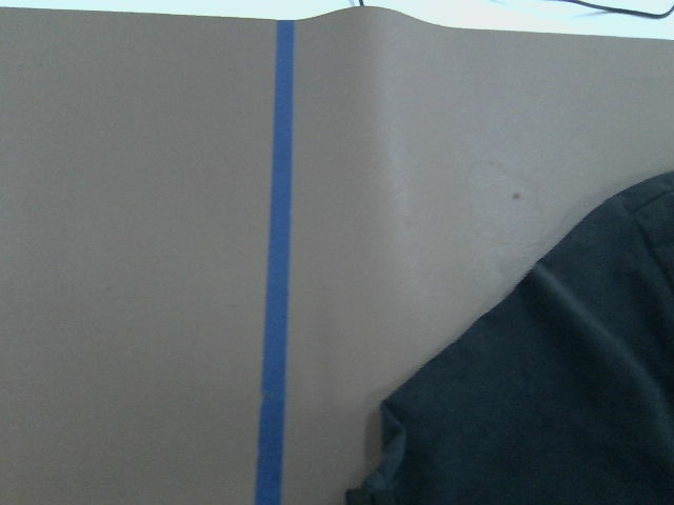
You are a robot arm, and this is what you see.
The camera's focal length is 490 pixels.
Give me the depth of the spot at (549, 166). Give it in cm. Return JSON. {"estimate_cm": 26.4}
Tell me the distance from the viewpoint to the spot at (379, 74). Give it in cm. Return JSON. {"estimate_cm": 27.8}
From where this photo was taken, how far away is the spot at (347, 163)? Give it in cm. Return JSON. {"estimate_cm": 25.3}
